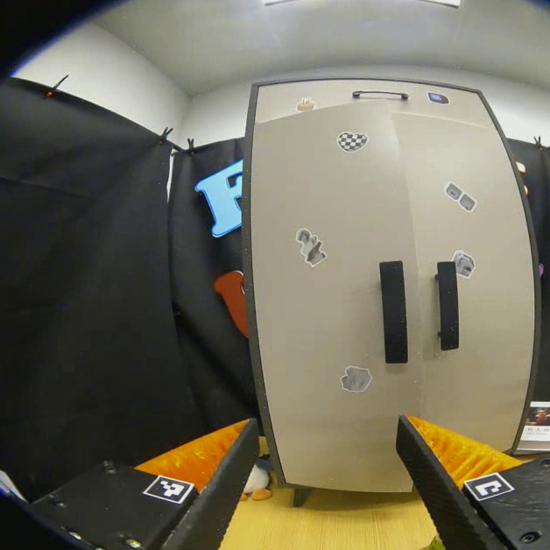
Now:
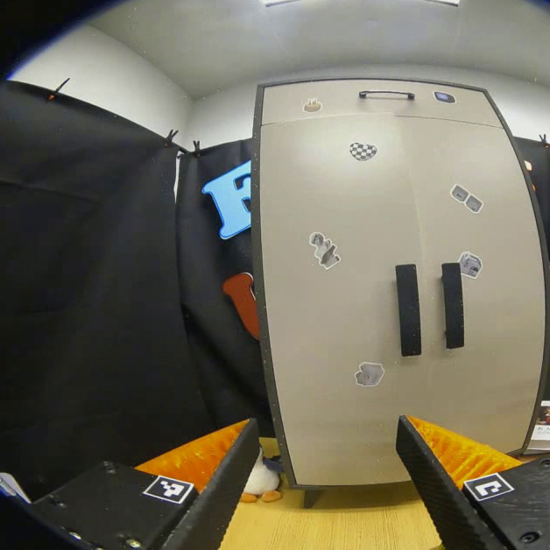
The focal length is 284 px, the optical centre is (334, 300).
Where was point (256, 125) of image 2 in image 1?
[249, 124]
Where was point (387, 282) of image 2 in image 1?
[372, 279]
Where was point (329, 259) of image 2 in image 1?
[315, 256]
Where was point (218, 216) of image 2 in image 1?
[210, 214]
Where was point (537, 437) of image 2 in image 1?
[527, 438]
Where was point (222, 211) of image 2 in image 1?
[214, 209]
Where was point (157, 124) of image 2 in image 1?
[152, 122]
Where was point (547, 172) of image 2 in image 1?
[541, 174]
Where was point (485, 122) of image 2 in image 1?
[478, 123]
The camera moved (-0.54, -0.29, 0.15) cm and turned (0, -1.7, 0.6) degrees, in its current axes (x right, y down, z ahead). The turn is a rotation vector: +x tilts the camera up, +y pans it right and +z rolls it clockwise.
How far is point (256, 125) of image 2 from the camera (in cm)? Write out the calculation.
In image 1: (249, 124)
Lens distortion: too large to triangulate
Depth ≈ 41.5 cm
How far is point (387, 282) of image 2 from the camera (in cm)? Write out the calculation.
In image 1: (372, 279)
Lens distortion: small
With the camera's turn undone = (372, 279) rotated by (0, 1.7, -0.6) degrees = (380, 278)
Disparity in x = 380 - 387 = -7 px, too small to triangulate
Depth ≈ 40.1 cm
